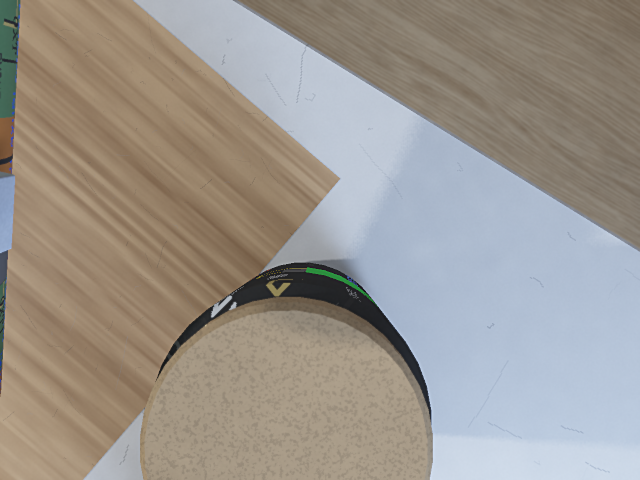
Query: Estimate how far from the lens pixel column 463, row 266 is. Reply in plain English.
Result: The picture puts pixel column 463, row 266 at a depth of 26.8 cm.
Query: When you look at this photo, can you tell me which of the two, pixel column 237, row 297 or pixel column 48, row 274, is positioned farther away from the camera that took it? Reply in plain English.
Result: Between pixel column 237, row 297 and pixel column 48, row 274, the object deeper in the scene is pixel column 48, row 274.
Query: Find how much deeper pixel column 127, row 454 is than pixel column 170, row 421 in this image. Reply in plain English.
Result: Along the viewing axis, pixel column 127, row 454 lies beyond pixel column 170, row 421 by 13.3 cm.
